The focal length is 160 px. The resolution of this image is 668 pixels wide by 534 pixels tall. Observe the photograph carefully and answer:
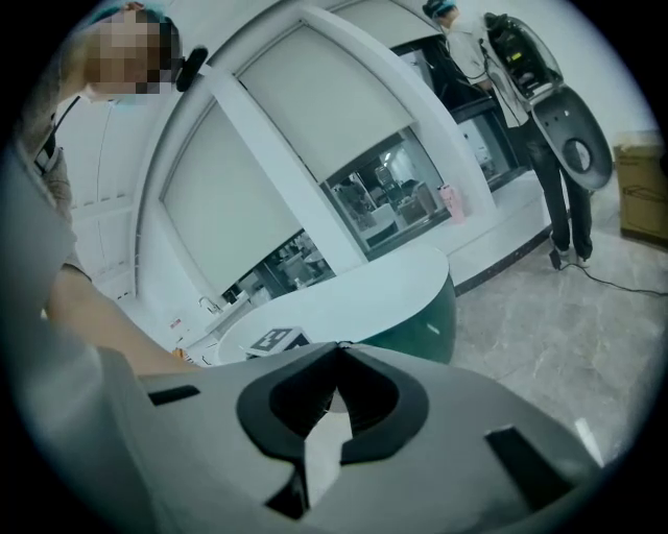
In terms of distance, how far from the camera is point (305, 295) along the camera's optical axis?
107.5 centimetres

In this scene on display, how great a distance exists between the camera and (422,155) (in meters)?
0.958

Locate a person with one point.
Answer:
(470, 51)

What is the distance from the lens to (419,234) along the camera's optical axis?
1.085m

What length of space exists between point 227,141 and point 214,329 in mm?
1486

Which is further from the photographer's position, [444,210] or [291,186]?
[444,210]

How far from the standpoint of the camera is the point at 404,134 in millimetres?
926

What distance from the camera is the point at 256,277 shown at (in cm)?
163.3

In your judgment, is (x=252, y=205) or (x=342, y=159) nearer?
(x=342, y=159)

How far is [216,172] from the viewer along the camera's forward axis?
1080 mm

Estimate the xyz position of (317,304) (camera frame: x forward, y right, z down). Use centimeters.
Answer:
(103.5, -11.9, 24.5)

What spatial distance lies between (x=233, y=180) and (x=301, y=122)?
711 mm

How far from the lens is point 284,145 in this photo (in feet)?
2.729

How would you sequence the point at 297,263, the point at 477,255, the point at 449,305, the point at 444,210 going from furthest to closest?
the point at 297,263, the point at 444,210, the point at 477,255, the point at 449,305

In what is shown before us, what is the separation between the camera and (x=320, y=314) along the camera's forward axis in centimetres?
101.5

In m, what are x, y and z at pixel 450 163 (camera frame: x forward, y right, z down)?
(0.739, 0.703, -0.639)

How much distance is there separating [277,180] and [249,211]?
420 mm

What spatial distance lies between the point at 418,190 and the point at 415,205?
0.123 metres
